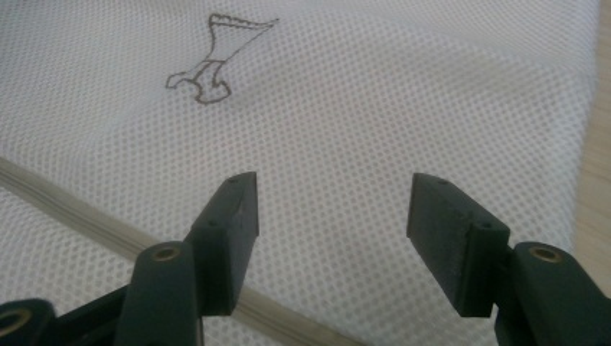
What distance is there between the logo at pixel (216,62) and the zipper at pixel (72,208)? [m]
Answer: 0.119 meters
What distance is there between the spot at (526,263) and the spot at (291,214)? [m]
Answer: 0.109 meters
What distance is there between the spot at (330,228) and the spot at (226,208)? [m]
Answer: 0.086 meters
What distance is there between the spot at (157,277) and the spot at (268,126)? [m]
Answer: 0.133 meters
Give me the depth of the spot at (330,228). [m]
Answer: 0.156 meters
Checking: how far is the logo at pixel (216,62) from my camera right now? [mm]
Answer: 205 millimeters
